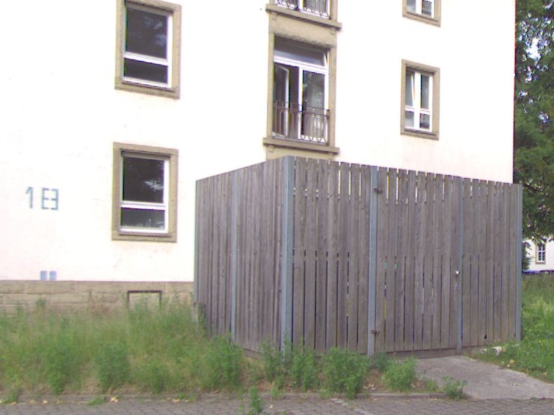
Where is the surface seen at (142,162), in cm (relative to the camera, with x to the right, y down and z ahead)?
(-378, -122, 2079)

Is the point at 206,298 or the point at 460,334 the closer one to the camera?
the point at 460,334

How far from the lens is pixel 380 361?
26.9ft

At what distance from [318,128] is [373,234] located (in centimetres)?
1281

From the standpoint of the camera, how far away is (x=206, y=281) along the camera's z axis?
10837mm

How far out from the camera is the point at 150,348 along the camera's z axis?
9283 millimetres

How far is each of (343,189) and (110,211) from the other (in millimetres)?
9486

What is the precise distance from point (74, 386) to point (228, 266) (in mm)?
2929

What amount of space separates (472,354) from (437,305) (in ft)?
2.83

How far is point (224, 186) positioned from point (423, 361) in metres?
3.82

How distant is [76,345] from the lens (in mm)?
9186

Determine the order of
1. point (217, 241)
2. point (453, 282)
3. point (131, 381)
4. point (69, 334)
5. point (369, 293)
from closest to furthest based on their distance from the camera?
point (131, 381), point (69, 334), point (369, 293), point (453, 282), point (217, 241)

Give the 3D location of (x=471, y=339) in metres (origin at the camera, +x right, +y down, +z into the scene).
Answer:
(2.82, 1.86, 9.60)

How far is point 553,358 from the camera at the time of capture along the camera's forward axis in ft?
27.5

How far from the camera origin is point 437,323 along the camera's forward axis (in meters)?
9.33

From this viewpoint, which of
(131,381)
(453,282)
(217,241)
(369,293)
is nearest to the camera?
(131,381)

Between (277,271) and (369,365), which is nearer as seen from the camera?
(369,365)

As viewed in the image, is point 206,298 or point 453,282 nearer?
point 453,282

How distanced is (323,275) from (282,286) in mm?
546

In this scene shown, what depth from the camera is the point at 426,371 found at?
7.97 metres

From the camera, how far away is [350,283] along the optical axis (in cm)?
867

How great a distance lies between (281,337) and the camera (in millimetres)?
8043

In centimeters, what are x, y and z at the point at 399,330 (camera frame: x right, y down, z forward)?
(165, 161, 904)
